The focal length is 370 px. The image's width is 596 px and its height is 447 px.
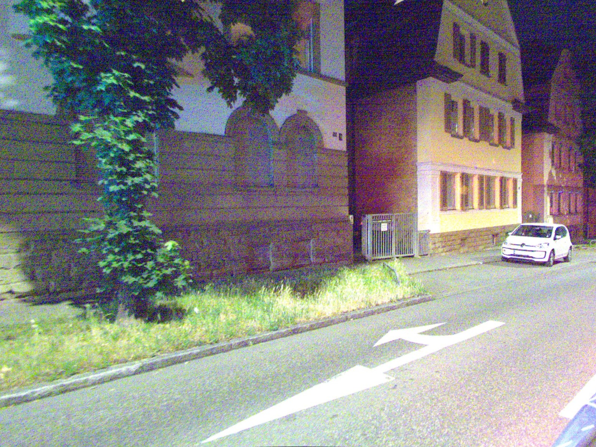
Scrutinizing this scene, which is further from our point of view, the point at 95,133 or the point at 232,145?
the point at 232,145

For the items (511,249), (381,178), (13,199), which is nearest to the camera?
(13,199)

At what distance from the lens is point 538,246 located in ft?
42.4

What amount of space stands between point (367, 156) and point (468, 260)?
6287mm

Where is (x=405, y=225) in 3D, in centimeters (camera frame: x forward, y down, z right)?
(1318, 6, 383)

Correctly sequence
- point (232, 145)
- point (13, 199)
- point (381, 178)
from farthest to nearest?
1. point (381, 178)
2. point (232, 145)
3. point (13, 199)

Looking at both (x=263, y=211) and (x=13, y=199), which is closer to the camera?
(x=13, y=199)

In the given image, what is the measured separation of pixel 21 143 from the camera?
6.07 m

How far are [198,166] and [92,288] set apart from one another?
122 inches

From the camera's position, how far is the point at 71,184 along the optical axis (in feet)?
21.4

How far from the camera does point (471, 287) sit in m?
8.55

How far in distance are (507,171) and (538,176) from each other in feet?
20.3

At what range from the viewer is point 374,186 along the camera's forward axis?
16.4 metres

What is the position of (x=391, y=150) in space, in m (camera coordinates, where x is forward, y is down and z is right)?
(15.66, -2.97, 3.96)

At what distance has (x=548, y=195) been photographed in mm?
22836

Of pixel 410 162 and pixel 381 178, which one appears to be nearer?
pixel 410 162

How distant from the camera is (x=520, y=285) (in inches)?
346

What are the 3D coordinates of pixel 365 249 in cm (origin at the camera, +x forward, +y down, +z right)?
(1238, 83, 226)

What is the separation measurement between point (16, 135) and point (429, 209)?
42.1 ft

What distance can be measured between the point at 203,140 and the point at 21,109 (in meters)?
3.20

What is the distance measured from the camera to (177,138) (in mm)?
7749

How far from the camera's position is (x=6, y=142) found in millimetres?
5945

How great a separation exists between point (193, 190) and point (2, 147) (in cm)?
327
